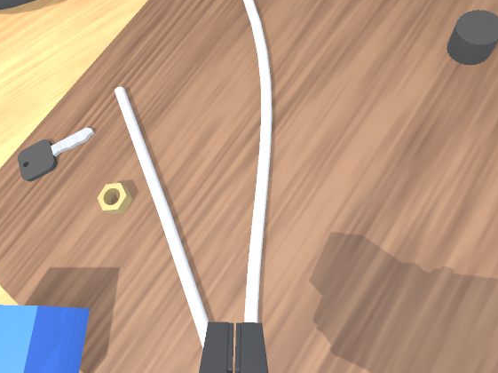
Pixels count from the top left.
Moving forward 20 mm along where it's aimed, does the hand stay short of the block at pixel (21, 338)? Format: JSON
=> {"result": true}
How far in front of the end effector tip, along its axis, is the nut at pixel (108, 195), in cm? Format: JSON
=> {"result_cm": 11.3}
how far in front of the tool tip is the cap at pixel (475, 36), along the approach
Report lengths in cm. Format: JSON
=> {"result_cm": 13.2}
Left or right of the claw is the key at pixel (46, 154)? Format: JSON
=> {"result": "left"}
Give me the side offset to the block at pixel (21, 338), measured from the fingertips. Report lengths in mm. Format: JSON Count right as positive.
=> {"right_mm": -94}
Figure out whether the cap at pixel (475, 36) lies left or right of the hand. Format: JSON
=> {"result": "right"}
